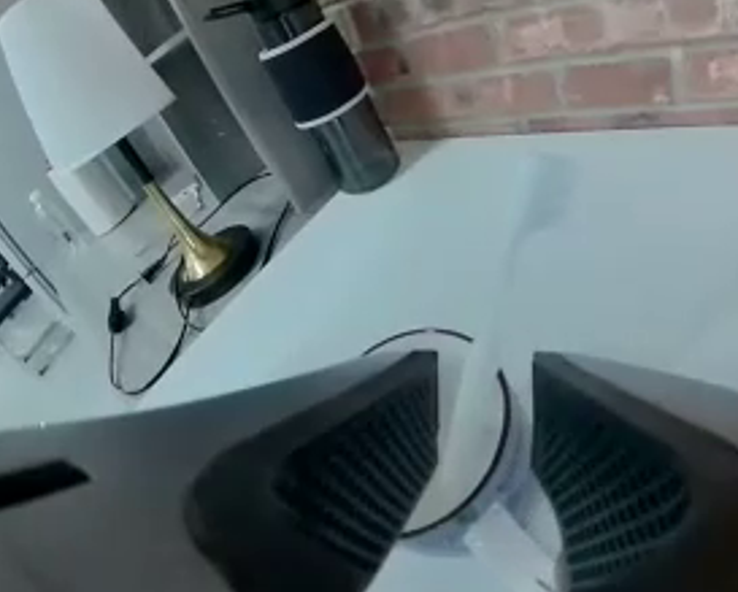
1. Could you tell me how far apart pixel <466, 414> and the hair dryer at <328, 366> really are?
Not in the image
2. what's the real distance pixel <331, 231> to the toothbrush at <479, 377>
25.5 cm
